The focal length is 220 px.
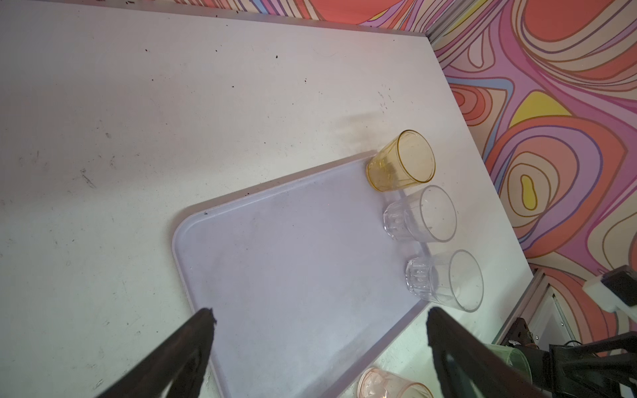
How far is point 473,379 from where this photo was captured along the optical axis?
0.219 feet

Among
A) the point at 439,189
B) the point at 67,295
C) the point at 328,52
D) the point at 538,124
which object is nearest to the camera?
the point at 67,295

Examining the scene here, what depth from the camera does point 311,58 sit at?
424 millimetres

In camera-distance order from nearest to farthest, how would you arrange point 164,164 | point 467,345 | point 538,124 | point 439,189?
point 467,345
point 164,164
point 439,189
point 538,124

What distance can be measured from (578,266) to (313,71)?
31.59 inches

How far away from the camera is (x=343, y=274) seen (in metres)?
0.34

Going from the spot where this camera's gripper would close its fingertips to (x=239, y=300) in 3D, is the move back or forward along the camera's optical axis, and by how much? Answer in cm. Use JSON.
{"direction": "forward", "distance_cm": 17.5}

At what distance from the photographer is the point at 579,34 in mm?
472

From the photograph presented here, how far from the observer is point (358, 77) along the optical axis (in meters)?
0.47

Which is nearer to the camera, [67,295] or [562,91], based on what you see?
[67,295]

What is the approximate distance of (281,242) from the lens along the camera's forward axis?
31.0cm

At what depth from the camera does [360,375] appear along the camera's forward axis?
30.9cm

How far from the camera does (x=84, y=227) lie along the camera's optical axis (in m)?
0.23

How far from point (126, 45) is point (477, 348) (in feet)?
1.40

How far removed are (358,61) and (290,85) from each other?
193mm

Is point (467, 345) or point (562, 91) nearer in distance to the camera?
point (467, 345)

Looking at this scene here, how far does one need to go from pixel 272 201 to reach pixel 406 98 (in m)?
0.42

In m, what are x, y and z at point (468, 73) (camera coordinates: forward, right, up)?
(0.655, 0.438, 0.337)

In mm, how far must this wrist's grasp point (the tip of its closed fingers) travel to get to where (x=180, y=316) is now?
224

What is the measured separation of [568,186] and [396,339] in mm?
578

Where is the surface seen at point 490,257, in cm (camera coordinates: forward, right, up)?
(53.6, 41.2, -14.0)

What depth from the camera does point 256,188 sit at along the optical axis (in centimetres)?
31.4

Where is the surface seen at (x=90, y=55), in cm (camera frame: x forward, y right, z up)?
(26.2, -27.2, 15.5)

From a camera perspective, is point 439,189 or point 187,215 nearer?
point 187,215

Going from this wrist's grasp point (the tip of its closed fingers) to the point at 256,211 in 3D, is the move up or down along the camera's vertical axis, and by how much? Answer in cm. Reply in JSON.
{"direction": "up", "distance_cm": 3.1}

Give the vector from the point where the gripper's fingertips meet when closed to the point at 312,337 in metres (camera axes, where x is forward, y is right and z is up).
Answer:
(0.204, -0.009, -0.128)

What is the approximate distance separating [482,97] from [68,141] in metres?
0.87
